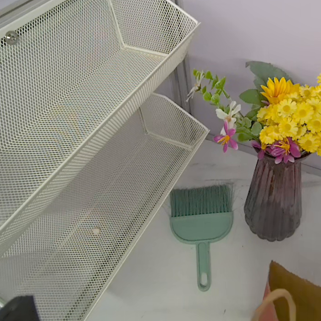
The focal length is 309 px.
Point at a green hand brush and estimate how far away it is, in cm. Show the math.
Location: (201, 218)
Edge pixels: (201, 186), (201, 290)
Size in pixels = 290 - 186 = 104 px
Real size ≈ 19.0 cm
Depth = focal length * real size / size in pixels = 309 * 19.0 / 104 = 56.5 cm
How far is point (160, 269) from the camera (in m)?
0.542
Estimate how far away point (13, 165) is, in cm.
34.3
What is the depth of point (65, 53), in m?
0.382
